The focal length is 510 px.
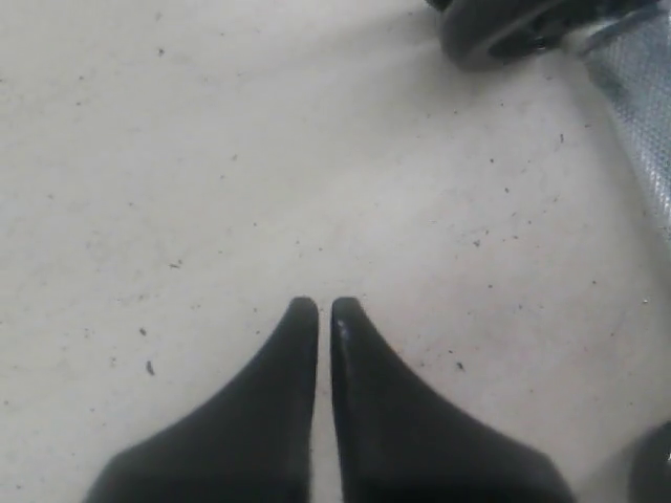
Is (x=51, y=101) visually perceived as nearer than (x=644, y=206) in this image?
Yes

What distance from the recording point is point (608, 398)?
16.9 centimetres

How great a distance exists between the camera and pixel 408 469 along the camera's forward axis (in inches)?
2.45

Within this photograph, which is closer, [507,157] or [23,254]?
[23,254]

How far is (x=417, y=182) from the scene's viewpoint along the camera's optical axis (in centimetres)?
16.9

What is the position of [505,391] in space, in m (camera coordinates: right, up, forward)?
(0.054, -0.051, 0.163)

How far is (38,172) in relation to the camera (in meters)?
0.147

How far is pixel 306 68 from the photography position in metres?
0.168

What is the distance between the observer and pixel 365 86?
17.1 centimetres

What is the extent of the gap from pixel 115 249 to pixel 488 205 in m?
0.117

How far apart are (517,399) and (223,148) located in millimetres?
120

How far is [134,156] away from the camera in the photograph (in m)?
0.153

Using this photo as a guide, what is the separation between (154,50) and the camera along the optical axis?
15.9 centimetres

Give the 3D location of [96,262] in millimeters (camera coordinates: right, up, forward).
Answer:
(-67, -10, 146)

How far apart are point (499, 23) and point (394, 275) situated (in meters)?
0.078

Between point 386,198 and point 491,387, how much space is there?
6.8 cm

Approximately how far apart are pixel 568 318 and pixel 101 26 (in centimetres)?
17.3

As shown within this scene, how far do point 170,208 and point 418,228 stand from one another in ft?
0.253

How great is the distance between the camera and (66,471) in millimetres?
137

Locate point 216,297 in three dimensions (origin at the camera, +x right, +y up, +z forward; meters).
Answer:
(-0.034, -0.020, 0.151)
